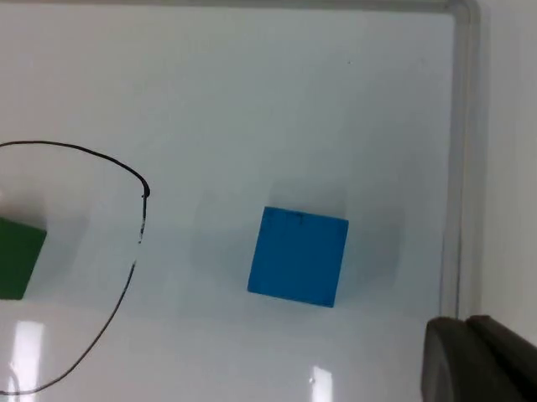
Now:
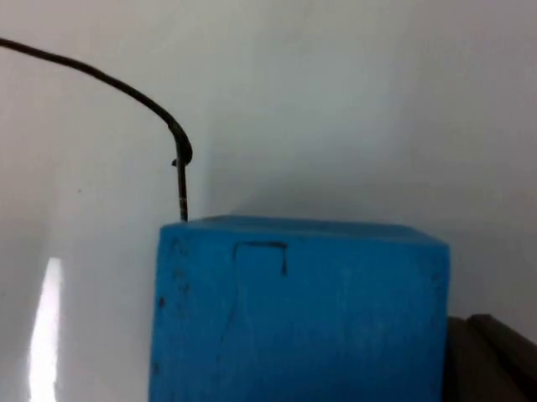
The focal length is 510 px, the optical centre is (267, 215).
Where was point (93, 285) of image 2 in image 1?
[104, 244]
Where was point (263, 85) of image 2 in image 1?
[180, 167]
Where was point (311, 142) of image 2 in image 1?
[197, 190]
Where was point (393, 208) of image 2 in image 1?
[225, 216]
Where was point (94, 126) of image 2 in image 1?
[111, 180]
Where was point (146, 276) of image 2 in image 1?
[126, 241]
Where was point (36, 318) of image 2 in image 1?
[77, 258]
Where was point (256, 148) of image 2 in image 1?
[175, 191]
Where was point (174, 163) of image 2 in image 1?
[142, 196]
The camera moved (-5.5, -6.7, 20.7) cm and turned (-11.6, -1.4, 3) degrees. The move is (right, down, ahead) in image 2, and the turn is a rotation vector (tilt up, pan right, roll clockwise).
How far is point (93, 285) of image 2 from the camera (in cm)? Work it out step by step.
Match in image 1: (104, 244)
Lens distortion: small
Without the rotation = (104, 244) rotated by (11.6, 1.4, -3) degrees = (116, 149)
Shift in y = 149 - 285 = -136 px
Pixels from centre = 149 - 215 = -66 px
Depth = (focal length * move down - pixels from centre * move ahead) / shift = (510 * (-6.7) - (-66) * 20.7) / (-136) = (-3417 - (-1366.2)) / (-136) = -2050.8 / (-136) = 15.1 cm
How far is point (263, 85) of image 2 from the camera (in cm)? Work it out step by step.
Match in image 1: (180, 167)
Lens distortion: small
Without the rotation = (180, 167) rotated by (11.6, 1.4, -3) degrees = (184, 64)
Shift in x = 184 - 263 = -79 px
Pixels from centre = 184 - 267 = -83 px
Depth = (focal length * move right - pixels from centre * move ahead) / shift = (510 * (-5.5) - (-83) * 20.7) / (-79) = (-2805 - (-1718.1)) / (-79) = -1086.9 / (-79) = 13.8 cm
